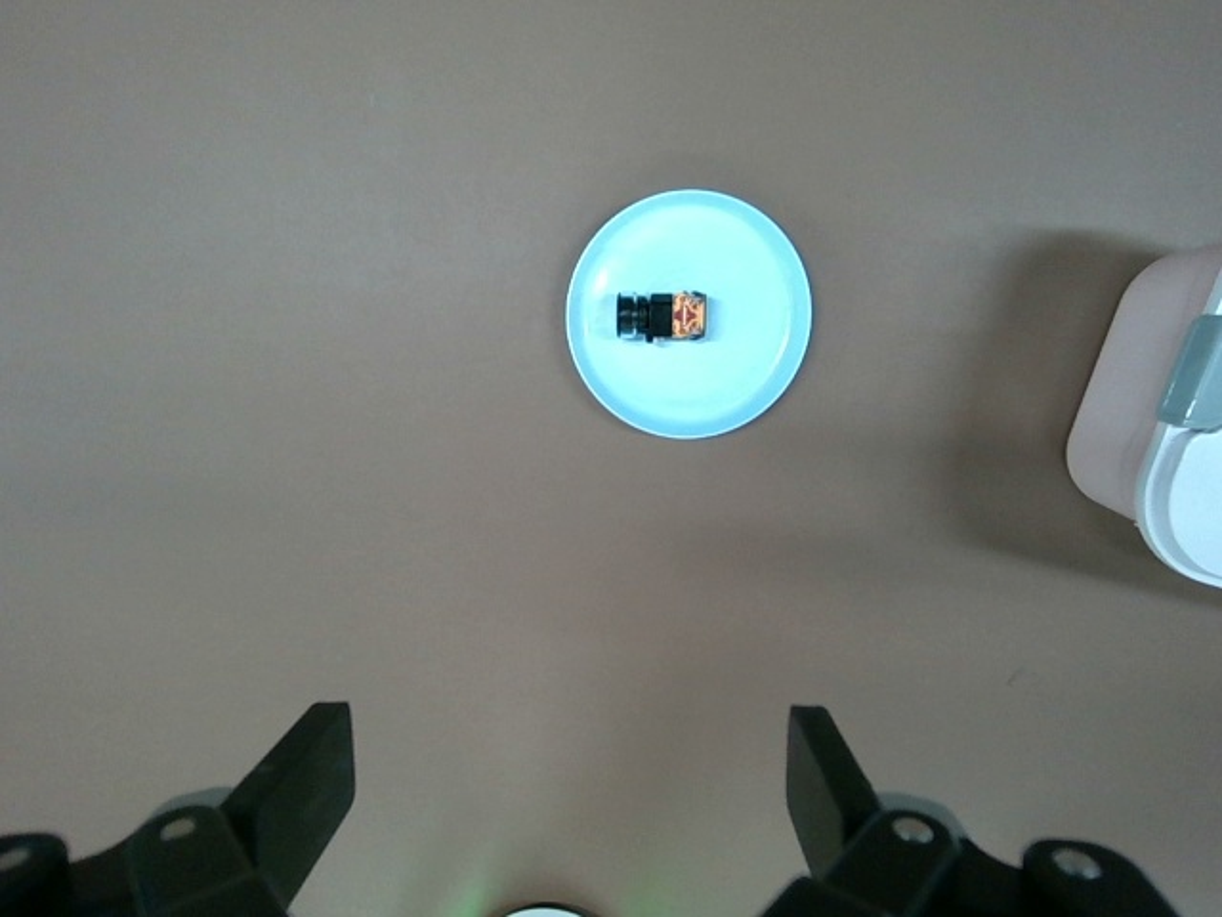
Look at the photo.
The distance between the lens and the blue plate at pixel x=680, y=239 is 56.1 centimetres.
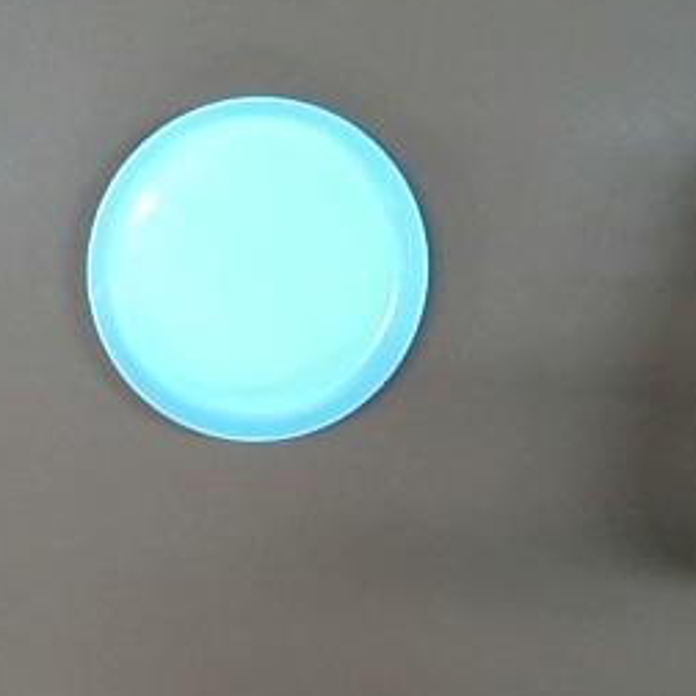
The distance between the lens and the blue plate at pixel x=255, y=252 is 59.3 centimetres.
